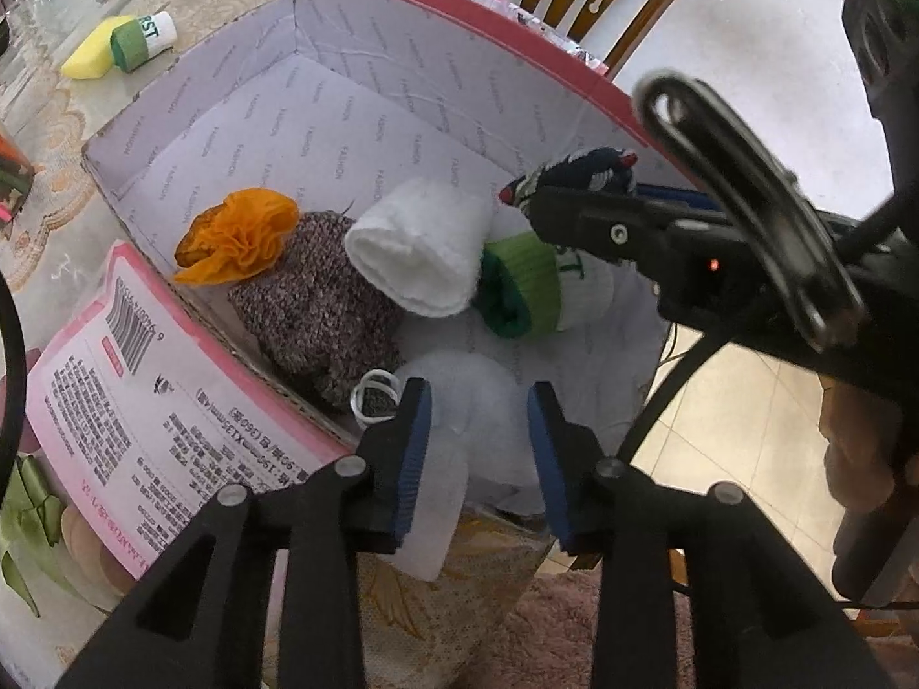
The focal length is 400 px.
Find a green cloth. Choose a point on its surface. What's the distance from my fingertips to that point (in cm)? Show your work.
Where the fingertips would meet: at (474, 393), depth: about 13.1 cm
Green cloth: at (518, 287), depth: about 15.7 cm
Ahead = object depth - fingertip depth = 15.7 - 13.1 = 2.6 cm
Right of the fingertips: about 1.8 cm
Down from the fingertips: about -3.6 cm
Distance = sqrt(ahead^2 + right^2 + down^2) = sqrt(2.6^2 + 1.8^2 + (-3.6)^2) = 4.8 cm
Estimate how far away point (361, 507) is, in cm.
6.6
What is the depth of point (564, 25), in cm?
70.4
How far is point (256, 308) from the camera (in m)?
0.124
